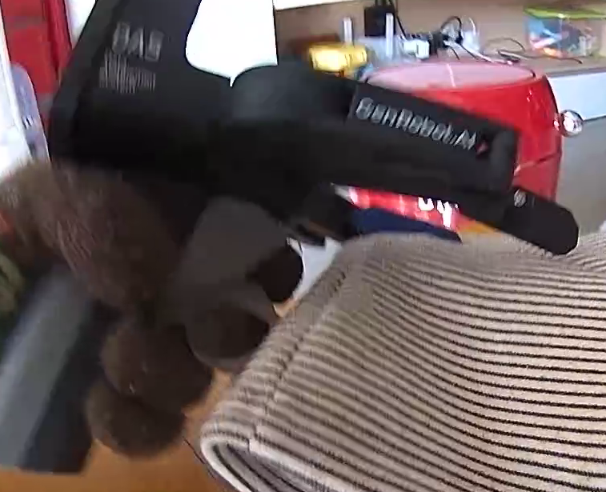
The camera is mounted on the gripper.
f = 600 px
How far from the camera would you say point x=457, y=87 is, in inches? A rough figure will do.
24in.
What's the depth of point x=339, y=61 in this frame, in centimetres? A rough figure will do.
168cm.
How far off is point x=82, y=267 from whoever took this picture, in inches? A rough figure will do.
6in.
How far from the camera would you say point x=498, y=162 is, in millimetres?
156mm.
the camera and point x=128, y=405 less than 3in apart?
Nope.
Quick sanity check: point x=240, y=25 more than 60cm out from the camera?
Yep.
